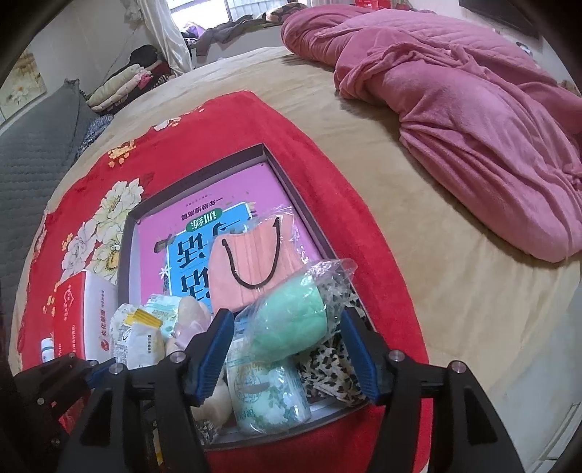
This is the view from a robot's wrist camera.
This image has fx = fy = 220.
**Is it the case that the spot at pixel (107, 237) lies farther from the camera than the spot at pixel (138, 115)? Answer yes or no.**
No.

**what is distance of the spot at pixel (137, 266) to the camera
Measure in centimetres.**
24.5

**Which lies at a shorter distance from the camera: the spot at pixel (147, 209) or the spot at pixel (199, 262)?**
spot at pixel (199, 262)

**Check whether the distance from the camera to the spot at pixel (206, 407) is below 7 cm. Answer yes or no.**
No.

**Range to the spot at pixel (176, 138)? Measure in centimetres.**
40.3

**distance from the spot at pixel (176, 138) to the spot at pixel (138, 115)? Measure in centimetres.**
68.5

